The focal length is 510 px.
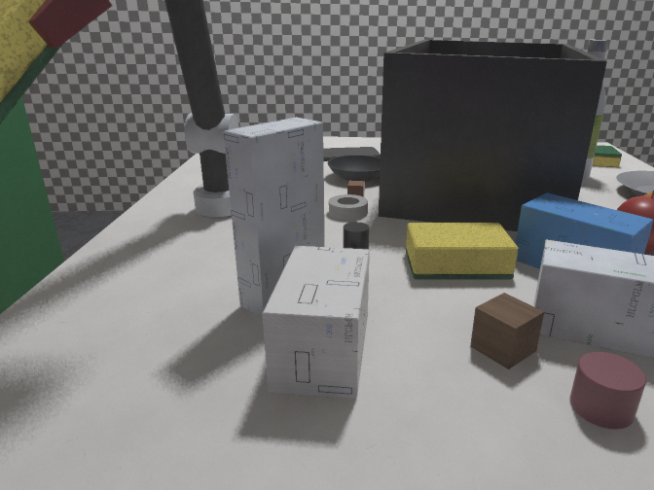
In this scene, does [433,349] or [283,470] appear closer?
[283,470]

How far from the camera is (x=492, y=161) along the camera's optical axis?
0.64m

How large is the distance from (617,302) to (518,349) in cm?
9.5

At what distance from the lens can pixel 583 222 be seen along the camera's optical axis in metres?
0.51

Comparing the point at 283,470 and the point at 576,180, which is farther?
the point at 576,180

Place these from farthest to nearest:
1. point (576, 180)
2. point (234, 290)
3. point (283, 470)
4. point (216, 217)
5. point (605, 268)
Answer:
point (216, 217)
point (576, 180)
point (234, 290)
point (605, 268)
point (283, 470)

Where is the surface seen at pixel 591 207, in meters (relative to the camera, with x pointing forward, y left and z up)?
(0.552, -0.297, 0.042)

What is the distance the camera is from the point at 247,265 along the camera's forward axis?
18.65 inches

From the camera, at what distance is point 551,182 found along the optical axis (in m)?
0.63

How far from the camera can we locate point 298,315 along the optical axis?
1.171 ft

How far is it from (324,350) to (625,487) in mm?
211

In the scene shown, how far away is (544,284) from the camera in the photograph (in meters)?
0.43

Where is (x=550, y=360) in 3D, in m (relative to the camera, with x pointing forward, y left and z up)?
(0.418, -0.189, -0.098)

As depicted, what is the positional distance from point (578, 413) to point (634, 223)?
251mm

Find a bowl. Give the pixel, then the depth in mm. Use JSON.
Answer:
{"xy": [355, 165], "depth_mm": 920}

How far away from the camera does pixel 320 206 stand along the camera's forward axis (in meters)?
0.50

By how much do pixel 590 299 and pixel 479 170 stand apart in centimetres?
27.4

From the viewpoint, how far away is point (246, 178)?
432 millimetres

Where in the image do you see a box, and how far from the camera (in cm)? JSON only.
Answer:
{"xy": [317, 323], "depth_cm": 35.7}

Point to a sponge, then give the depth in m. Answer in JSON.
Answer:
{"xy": [459, 251], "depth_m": 0.533}
